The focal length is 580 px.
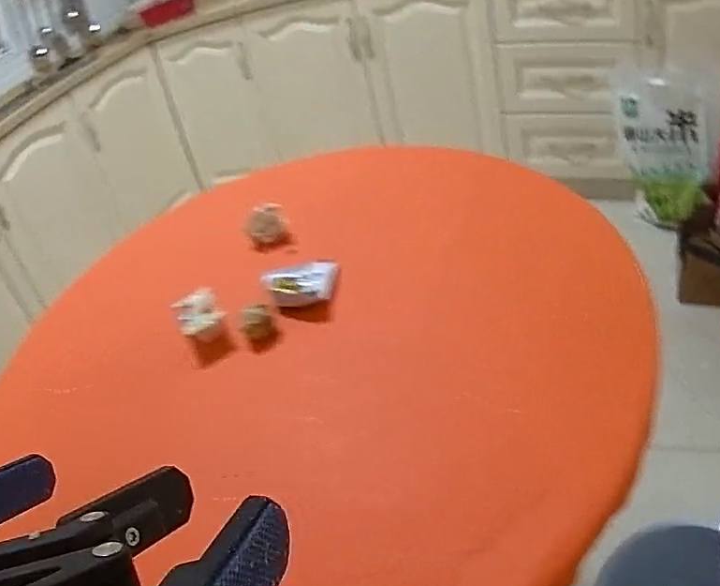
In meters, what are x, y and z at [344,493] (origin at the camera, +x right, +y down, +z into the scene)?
(-0.011, 0.102, 0.289)

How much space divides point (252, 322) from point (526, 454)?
0.708 ft

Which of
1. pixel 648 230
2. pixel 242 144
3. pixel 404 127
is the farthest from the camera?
pixel 242 144

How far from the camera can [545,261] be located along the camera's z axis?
396 mm

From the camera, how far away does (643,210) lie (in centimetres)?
154.8

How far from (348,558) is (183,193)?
2.089m

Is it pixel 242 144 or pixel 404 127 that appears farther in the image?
pixel 242 144

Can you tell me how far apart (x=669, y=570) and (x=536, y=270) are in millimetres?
581

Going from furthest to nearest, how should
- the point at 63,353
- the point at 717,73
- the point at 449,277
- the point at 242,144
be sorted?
the point at 242,144 → the point at 717,73 → the point at 63,353 → the point at 449,277

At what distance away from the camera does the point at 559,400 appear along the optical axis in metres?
0.296

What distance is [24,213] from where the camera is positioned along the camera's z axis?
1.508 meters

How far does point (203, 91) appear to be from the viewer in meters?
1.956

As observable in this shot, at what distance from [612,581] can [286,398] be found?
54.2 centimetres

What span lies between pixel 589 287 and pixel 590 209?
0.104 m

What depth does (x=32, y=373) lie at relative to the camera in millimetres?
483

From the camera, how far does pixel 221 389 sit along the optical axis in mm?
382

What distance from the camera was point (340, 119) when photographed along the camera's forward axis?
1848 mm

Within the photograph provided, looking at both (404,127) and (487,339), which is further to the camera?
(404,127)

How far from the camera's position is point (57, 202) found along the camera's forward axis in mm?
1623

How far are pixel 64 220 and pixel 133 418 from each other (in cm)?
152.8

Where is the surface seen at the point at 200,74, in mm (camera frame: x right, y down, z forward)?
(-592, -766, 1916)

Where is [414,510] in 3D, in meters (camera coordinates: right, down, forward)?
(0.024, 0.105, 0.269)

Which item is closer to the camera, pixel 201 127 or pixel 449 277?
pixel 449 277
